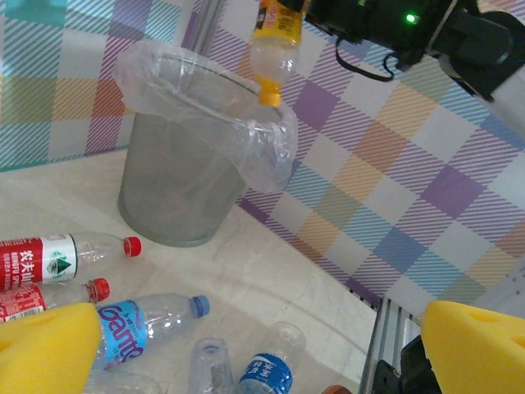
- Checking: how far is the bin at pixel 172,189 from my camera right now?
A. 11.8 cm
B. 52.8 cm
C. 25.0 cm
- B. 52.8 cm
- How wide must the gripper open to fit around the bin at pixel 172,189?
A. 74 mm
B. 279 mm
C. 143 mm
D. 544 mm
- B. 279 mm
